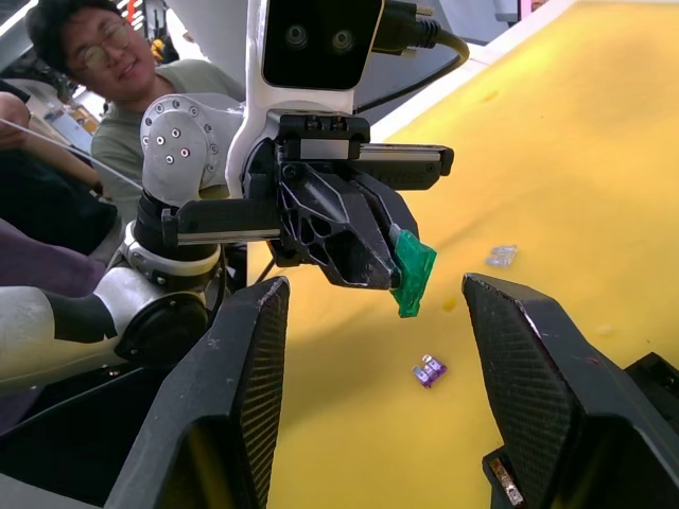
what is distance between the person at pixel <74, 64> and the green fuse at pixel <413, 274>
100.4 centimeters
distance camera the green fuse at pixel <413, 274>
10.0 centimeters
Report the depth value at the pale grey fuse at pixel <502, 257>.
31.6 centimeters
